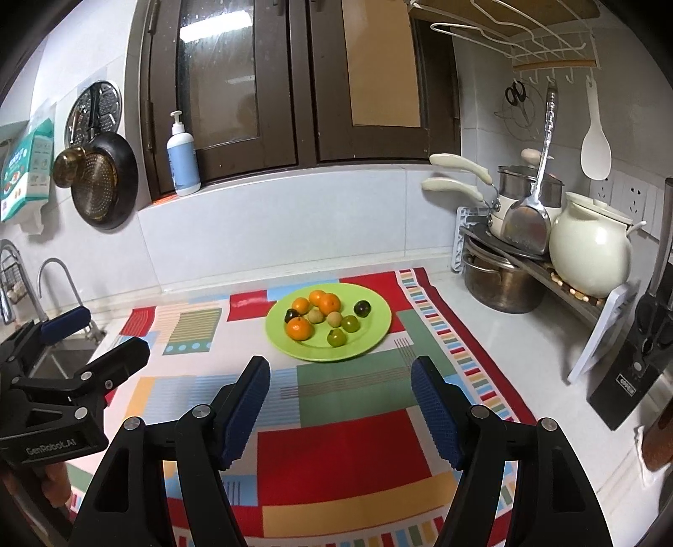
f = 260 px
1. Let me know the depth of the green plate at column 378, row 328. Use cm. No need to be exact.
About 41 cm
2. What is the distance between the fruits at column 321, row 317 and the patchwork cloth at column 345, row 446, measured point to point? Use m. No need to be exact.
About 0.23 m
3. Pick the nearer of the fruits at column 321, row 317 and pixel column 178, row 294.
The fruits at column 321, row 317
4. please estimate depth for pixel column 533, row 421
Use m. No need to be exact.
About 0.24 m
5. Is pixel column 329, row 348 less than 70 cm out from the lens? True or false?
True
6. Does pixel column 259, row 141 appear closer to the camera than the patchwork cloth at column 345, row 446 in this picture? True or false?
False
